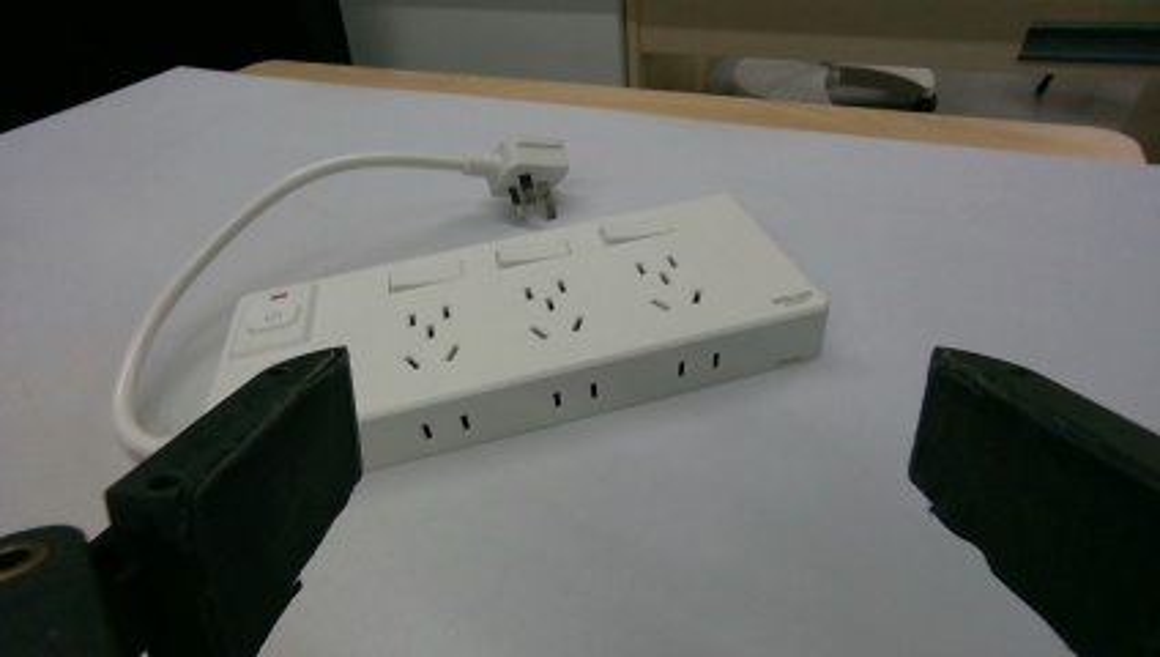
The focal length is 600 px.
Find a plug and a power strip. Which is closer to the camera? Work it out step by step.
Plug: at (529, 171), depth ≈ 29.6 cm
Power strip: at (512, 335), depth ≈ 20.5 cm
Comparison: 20.5 < 29.6
Closer to the camera: power strip
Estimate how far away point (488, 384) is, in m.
0.19
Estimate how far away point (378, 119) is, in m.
0.44
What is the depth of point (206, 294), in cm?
28.8
